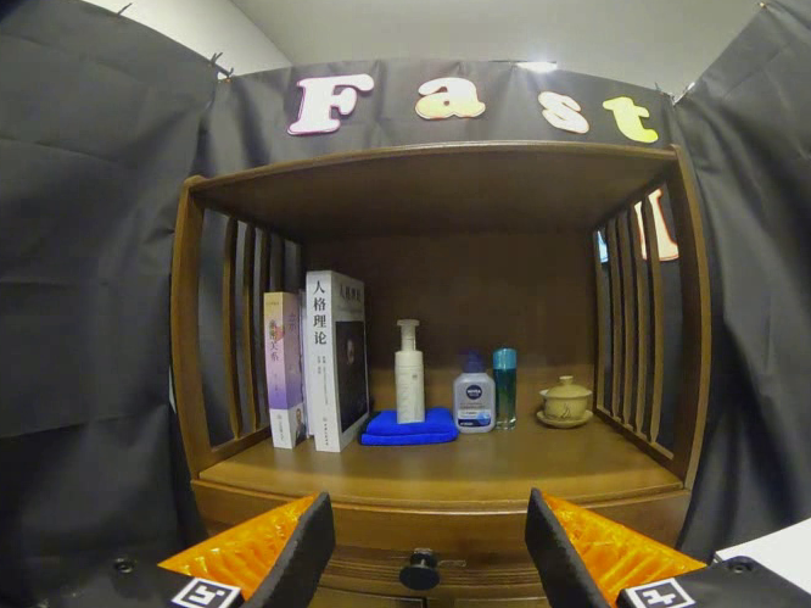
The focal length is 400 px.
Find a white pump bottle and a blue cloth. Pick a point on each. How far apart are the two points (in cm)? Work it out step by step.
White pump bottle: at (410, 360), depth ≈ 59.3 cm
Blue cloth: at (389, 433), depth ≈ 53.1 cm
Gap across the image ≈ 11.5 cm
Depth gap = 59.3 - 53.1 = 6.2 cm
Total distance = √(gap across the image² + depth gap²) = √(11.5² + 6.2²) = 13.1 cm
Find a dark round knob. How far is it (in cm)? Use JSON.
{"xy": [421, 576], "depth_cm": 31.4}
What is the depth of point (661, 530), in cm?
32.1
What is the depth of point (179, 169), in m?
0.895
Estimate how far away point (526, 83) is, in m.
1.208
